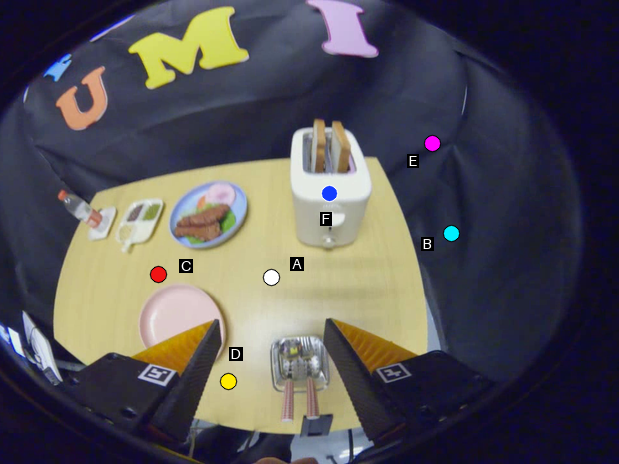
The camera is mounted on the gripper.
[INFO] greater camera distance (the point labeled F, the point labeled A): point labeled A
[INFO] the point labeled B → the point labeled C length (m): 1.010
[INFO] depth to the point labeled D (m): 0.251
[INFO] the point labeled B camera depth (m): 0.718
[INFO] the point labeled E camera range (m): 0.616
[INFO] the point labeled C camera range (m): 0.373
